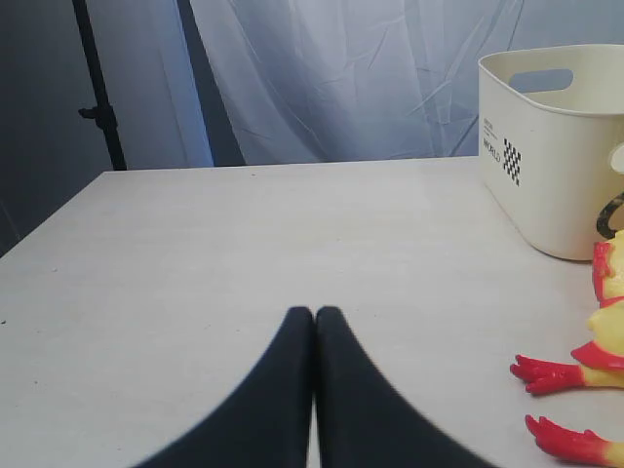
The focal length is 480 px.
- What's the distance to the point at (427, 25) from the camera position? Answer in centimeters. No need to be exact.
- About 78 centimeters.
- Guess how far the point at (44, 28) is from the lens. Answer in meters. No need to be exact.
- Estimated at 1.02 meters.
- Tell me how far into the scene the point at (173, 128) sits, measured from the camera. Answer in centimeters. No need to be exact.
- Estimated at 118 centimeters.
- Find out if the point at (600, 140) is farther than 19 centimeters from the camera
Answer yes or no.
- yes
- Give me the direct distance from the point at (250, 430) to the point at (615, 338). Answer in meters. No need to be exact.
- Somewhere around 0.33 meters.
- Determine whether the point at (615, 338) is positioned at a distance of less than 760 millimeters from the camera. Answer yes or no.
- yes
